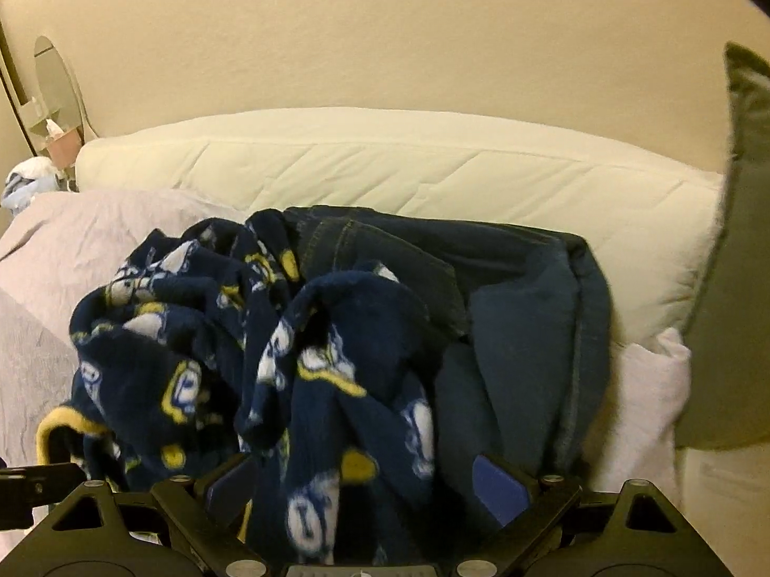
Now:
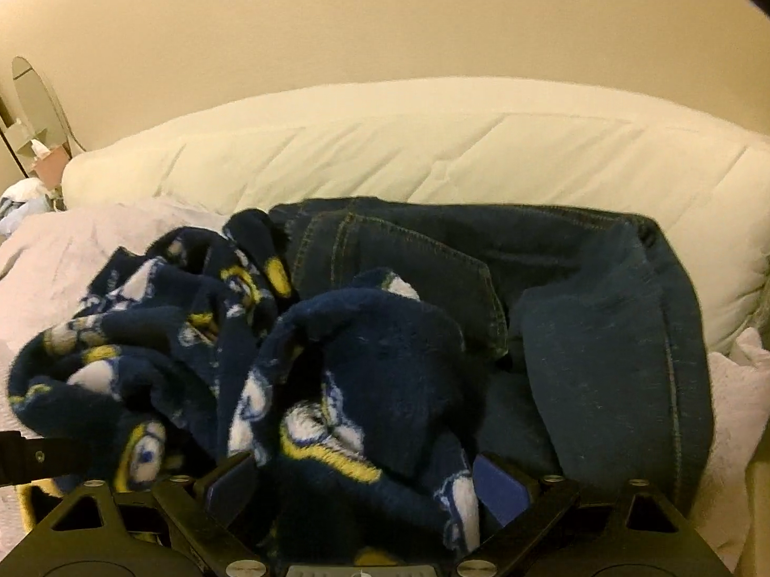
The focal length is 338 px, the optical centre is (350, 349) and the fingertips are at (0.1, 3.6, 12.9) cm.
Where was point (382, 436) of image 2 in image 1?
[367, 368]
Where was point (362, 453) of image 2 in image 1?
[353, 380]
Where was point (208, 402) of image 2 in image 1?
[236, 351]
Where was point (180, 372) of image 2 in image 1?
[215, 326]
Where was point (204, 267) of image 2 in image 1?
[231, 252]
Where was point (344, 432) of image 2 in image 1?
[342, 366]
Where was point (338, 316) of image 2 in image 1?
[343, 288]
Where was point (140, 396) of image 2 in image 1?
[184, 341]
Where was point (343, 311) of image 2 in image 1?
[347, 285]
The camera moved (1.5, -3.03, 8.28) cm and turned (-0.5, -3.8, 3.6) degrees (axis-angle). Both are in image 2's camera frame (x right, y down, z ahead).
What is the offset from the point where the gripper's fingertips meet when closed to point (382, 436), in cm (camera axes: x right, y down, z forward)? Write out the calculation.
Same point in image 1: (367, 368)
Lens distortion: small
Without the rotation = (367, 368) rotated by (0.5, 3.8, -3.6) degrees = (391, 363)
Parallax in y = 363 − 436 = -73 px
Pixels from centre = 363 − 349 = 14 px
Depth = (focal length × move down − pixels from centre × move ahead) / parallax = (338 × (-3.03) − 14 × 8.28) / (-73) = (-1024.14 − 115.92) / (-73) = -1140.06 / (-73) = 15.6 cm
Right of the camera = (x − centre x) × depth / focal length = (382 − 350) × 15.6 / 338 = 1.5 cm
Down from the camera = (y − centre y) × depth / focal length = (436 − 349) × 15.6 / 338 = 4.0 cm
From the fingertips = (right, down, depth) − fingertips = (1.5, 4.0, 15.6) − (0.1, 3.6, 12.9) = (1.4, 0.4, 2.7) cm
Would closing now pinch that exact spot? no
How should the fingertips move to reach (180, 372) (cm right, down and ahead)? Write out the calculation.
Same point in image 1: (215, 326)
Lens distortion: too large to triangulate
Depth ≈ 21.7 cm
Right of the camera ≈ -12.0 cm
Down from the camera ≈ 1.6 cm
From the fingertips = (right, down, depth) − fingertips = (-12.0, 1.6, 21.7) − (0.1, 3.6, 12.9) = (-12.1, -2.0, 8.8) cm
Would closing now pinch that exact spot? no
